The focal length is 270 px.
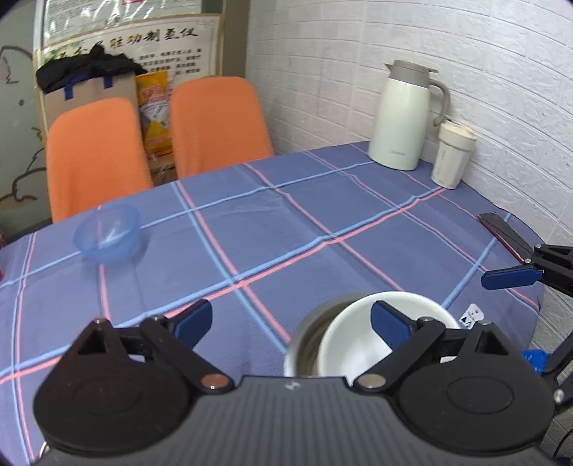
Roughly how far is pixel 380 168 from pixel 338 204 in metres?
0.22

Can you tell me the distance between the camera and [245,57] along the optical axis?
1.15 meters

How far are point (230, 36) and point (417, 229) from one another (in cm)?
128.9

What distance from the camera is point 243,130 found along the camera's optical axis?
2.998 ft

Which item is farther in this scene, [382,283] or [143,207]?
[143,207]

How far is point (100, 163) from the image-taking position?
0.63m

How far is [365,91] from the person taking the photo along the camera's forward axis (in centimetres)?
70.1

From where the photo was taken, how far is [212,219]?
0.37 m

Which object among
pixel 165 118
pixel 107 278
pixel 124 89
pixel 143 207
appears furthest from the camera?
pixel 165 118

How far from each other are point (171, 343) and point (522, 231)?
24.80 inches

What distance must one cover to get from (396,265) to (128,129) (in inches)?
31.35

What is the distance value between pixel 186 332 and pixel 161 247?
0.25m

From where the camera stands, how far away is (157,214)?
0.37 m

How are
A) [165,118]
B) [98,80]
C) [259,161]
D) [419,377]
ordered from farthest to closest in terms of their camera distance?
[165,118] → [98,80] → [259,161] → [419,377]

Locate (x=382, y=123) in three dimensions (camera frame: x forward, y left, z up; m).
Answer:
(0.546, -0.197, 0.262)

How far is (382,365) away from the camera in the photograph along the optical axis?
0.218 ft

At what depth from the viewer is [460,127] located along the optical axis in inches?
17.75

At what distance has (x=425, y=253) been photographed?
1.144 ft

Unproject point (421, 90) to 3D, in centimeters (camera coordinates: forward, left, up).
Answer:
(47.0, -27.3, 32.2)

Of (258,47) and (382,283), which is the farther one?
(258,47)

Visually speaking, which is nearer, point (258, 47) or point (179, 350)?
point (179, 350)

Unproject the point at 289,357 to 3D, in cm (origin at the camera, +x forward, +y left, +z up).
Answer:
(18.2, 0.5, -8.7)

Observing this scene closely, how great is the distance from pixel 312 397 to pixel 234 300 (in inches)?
8.82
